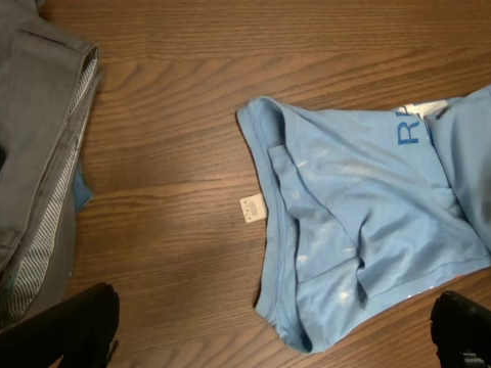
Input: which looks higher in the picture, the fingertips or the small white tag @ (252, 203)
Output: The small white tag @ (252, 203)
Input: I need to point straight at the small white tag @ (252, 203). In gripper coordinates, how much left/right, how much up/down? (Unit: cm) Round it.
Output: Left: 3 cm, down: 10 cm
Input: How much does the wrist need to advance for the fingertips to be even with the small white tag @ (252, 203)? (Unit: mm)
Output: 237 mm
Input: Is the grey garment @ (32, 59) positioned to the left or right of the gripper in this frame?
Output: Left
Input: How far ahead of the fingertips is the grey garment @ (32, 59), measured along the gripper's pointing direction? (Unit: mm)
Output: 180 mm
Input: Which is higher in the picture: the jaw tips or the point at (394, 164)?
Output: The point at (394, 164)
